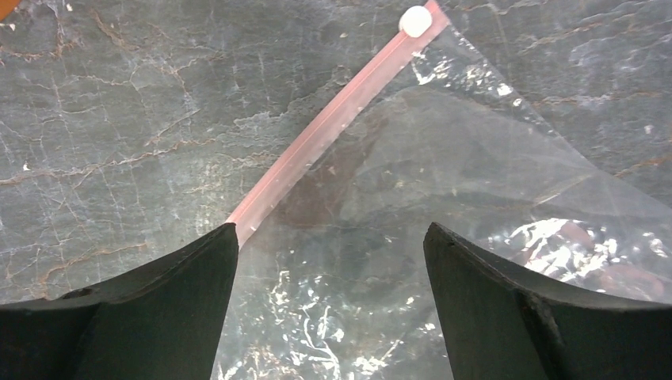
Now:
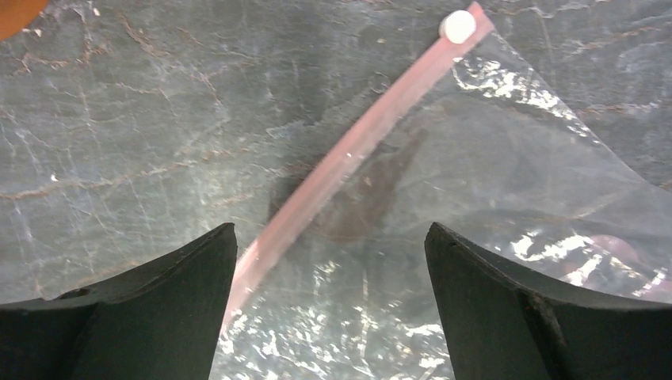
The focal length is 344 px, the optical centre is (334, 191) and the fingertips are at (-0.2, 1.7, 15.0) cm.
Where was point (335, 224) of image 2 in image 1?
[300, 212]
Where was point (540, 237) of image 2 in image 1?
[502, 225]
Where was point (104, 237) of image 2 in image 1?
[74, 226]
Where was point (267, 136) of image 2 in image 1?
[234, 127]
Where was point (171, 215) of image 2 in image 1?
[141, 204]
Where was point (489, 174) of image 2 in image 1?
[450, 163]
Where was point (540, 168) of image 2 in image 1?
[499, 157]
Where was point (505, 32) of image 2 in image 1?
[462, 27]
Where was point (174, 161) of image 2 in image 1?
[144, 151]
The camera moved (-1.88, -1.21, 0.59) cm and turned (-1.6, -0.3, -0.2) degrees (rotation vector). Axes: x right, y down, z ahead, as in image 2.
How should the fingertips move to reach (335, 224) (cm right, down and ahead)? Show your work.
In image 1: (300, 212)
Lens distortion: small
With the camera's turn undone = (300, 212) rotated by (1.6, 0.3, 0.2) degrees = (302, 202)
Parallax in x = 302 - 335 = -33 px
Pixels from centre = 302 - 334 = -32 px
Depth = (focal length * move right - pixels from centre * move ahead) / parallax = (344 * (-1.88) - (-32) * 0.59) / (-33) = (-646.72 - (-18.88)) / (-33) = -627.84 / (-33) = 19.0 cm
Right of the camera = (x - centre x) * depth / focal length = (335 - 334) * 19.0 / 344 = 0.1 cm
Down from the camera = (y - centre y) * depth / focal length = (224 - 191) * 19.0 / 344 = 1.8 cm
Offset = (right, down, depth) - fingertips = (0.1, 1.8, 19.0) - (-0.2, 1.7, 15.0) = (0.3, 0.1, 4.0) cm
Between the fingers? no
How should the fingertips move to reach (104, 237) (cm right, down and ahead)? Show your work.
In image 1: (74, 226)
Lens distortion: small
With the camera's turn undone = (74, 226) rotated by (1.6, 0.3, 0.2) degrees = (77, 215)
Parallax in x = 77 - 104 = -27 px
Pixels from centre = 77 - 334 = -257 px
Depth = (focal length * move right - pixels from centre * move ahead) / parallax = (344 * (-1.88) - (-257) * 0.59) / (-27) = (-646.72 - (-151.63)) / (-27) = -495.09 / (-27) = 18.3 cm
Right of the camera ≈ -12.4 cm
Down from the camera ≈ 2.5 cm
Offset = (right, down, depth) - fingertips = (-12.4, 2.5, 18.3) - (-0.2, 1.7, 15.0) = (-12.2, 0.8, 3.3) cm
Between the fingers? no
